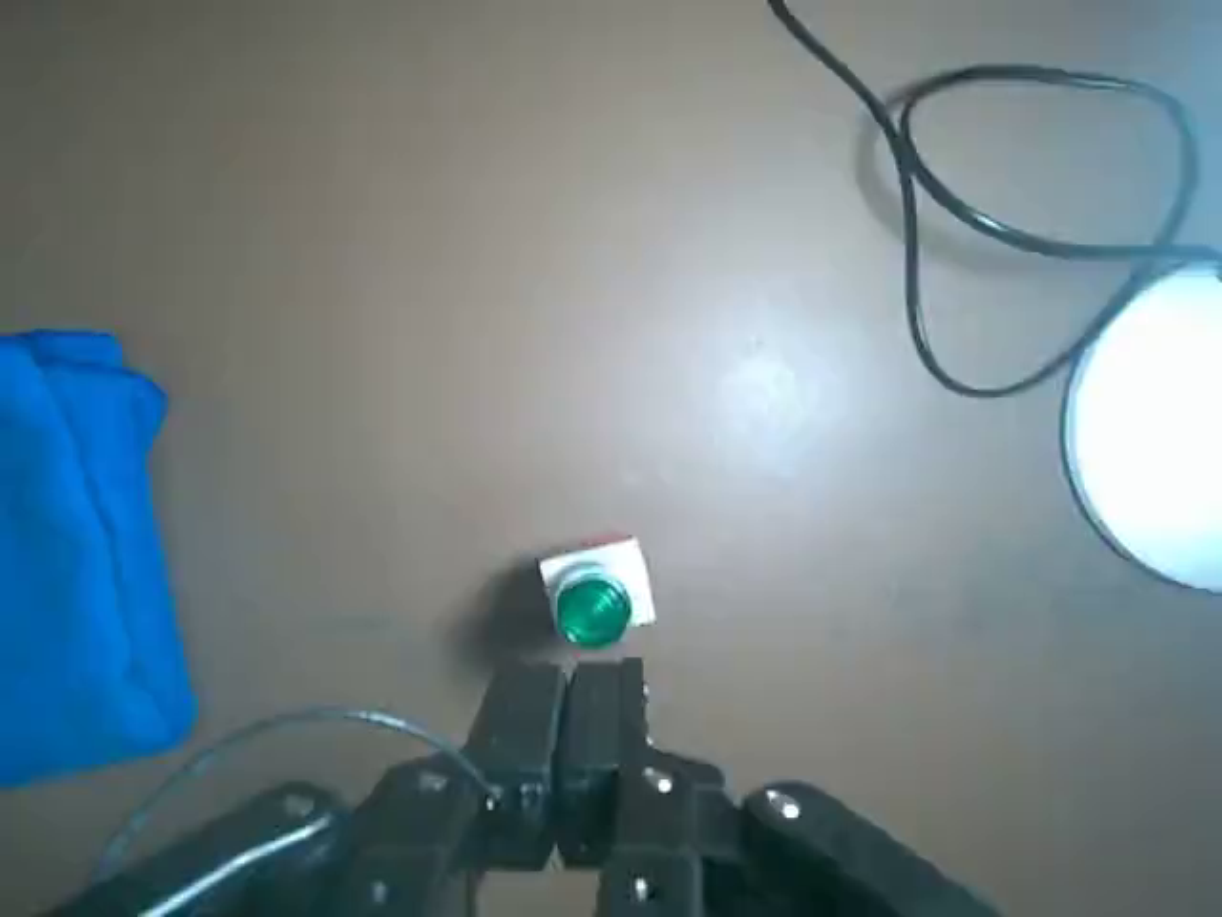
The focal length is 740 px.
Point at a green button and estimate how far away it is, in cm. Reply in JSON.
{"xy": [592, 606], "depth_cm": 23.7}
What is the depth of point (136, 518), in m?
0.296
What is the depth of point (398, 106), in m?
0.303
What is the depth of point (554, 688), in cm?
13.1
